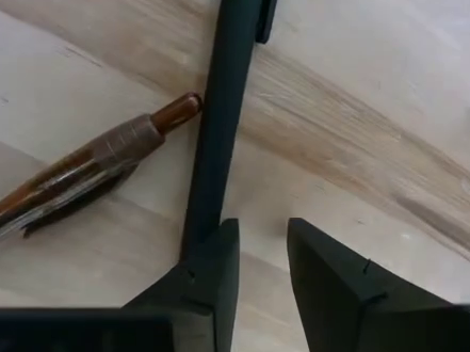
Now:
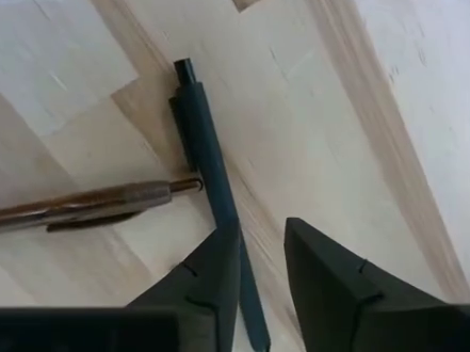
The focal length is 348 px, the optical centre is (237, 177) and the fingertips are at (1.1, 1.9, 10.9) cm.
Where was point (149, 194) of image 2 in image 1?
[128, 143]
